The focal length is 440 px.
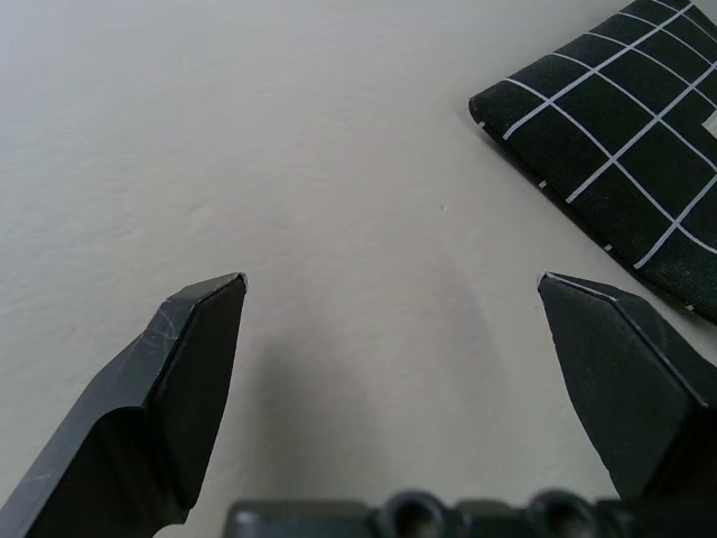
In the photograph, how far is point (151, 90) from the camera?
15.1 centimetres

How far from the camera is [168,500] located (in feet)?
0.223

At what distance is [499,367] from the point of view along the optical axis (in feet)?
0.446

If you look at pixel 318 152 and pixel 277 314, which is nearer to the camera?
pixel 277 314

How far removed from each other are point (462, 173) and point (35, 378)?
0.151 metres

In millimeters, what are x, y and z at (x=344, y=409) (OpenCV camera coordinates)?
(-3, 38, 117)

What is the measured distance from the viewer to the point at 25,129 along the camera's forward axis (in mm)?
132

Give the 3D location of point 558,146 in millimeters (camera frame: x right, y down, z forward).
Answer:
(82, -49, 178)

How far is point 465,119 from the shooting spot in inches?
7.51

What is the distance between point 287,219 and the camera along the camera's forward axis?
0.141 meters

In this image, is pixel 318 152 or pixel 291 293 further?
pixel 318 152

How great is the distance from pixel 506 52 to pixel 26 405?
0.794ft

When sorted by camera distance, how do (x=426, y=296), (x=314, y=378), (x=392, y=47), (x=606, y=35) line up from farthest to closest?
(x=606, y=35) > (x=392, y=47) > (x=426, y=296) > (x=314, y=378)

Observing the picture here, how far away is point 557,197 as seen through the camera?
0.182 meters

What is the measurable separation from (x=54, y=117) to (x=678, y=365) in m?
0.170

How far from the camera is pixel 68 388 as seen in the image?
10.2 cm

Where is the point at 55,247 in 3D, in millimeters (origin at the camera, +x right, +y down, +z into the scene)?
(-81, -5, 118)

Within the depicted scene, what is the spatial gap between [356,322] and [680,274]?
0.127m

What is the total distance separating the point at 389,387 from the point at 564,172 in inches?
4.50

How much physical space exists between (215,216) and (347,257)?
0.042 meters

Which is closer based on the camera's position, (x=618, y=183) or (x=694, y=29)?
(x=618, y=183)

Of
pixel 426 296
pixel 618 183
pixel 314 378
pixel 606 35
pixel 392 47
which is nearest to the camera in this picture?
pixel 314 378

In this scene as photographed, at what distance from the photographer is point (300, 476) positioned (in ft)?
0.346
